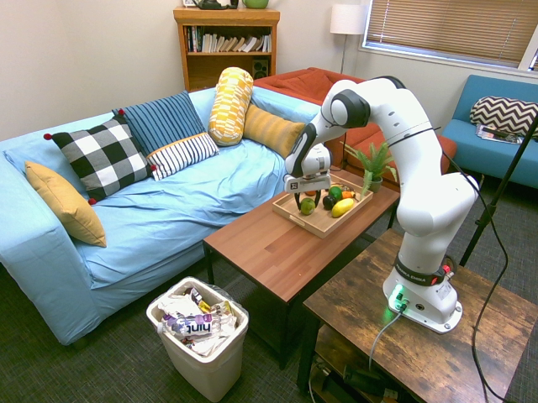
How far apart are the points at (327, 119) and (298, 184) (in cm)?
41.0
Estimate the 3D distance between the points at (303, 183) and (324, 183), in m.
0.094
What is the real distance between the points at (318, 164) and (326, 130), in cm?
19.2
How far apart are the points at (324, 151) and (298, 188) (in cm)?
22.7
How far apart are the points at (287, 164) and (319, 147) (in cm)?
14.0
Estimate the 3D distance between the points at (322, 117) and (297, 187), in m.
0.410
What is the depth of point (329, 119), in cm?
103.3
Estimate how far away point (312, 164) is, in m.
1.220
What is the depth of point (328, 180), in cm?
140.6
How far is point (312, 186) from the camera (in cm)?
141.5
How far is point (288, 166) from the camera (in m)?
1.233
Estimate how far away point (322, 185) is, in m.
1.419
